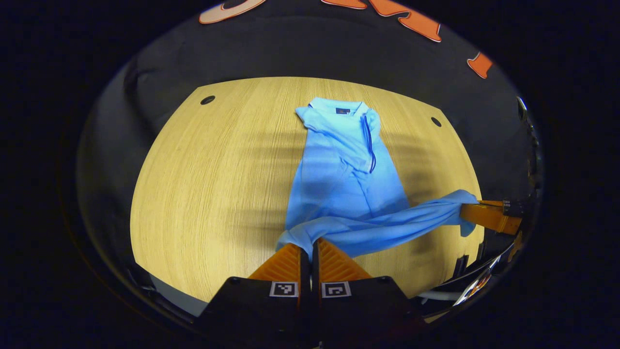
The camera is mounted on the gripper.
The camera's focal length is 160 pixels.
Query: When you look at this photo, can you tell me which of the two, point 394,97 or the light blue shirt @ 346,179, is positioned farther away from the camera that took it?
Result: point 394,97
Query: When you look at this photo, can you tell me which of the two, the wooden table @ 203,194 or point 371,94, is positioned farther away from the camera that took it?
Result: point 371,94
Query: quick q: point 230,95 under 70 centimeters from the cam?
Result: Yes
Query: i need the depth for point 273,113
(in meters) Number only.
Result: 0.38
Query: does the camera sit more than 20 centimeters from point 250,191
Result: Yes
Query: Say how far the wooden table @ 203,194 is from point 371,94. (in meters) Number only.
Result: 0.62
